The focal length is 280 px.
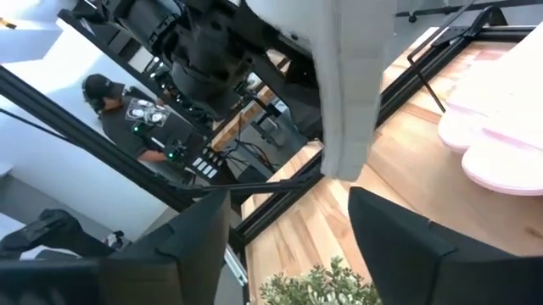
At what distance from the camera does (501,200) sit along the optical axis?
1.183 feet

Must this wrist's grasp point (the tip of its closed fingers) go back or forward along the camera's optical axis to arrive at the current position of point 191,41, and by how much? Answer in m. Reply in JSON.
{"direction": "forward", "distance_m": 0.100}

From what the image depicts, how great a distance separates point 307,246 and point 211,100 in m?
0.399

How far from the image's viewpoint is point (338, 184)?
0.619 metres

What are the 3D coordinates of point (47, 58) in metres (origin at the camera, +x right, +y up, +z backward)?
(-2.886, 1.199, -3.552)

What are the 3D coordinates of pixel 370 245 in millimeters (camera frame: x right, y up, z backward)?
(32, -31, -89)

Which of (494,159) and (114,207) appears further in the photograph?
(114,207)

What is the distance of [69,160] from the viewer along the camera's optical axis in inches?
144.19

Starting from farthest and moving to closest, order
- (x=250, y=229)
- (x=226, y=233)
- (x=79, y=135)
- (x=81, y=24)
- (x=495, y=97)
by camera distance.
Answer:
(x=81, y=24) > (x=250, y=229) > (x=79, y=135) > (x=495, y=97) > (x=226, y=233)

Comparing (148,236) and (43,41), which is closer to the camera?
(148,236)

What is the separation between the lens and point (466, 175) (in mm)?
415

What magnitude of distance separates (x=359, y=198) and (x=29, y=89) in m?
0.648

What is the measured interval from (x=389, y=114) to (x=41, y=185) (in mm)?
4706

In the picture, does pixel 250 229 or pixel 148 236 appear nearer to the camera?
pixel 148 236

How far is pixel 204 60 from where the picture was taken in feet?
0.732

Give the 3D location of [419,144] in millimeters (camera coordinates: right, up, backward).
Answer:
(282, 11, -521)

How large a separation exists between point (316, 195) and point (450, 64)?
410 millimetres

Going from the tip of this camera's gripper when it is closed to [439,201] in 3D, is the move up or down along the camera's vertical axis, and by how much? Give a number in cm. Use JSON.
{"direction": "down", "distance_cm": 5.9}

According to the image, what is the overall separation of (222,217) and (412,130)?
22.05 inches

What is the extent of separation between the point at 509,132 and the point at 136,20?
403 mm

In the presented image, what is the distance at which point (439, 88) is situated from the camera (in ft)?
1.897

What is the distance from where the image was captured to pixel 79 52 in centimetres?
361.1

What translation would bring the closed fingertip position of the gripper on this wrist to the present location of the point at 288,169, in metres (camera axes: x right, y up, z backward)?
(0.044, -0.039, -0.705)

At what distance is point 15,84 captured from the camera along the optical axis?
501mm

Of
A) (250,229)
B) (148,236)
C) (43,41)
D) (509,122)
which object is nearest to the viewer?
(148,236)

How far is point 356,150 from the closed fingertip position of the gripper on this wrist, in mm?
67

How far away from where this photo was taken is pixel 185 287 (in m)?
0.060
